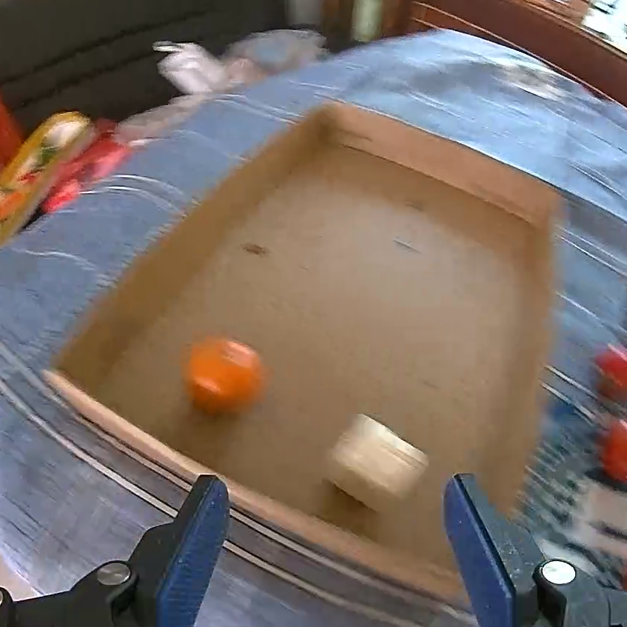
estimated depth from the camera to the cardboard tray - 27.9 centimeters
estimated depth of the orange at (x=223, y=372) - 19.0 centimeters
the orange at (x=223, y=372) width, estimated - 3.5 centimeters
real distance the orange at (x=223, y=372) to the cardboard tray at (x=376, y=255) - 13.6 centimeters
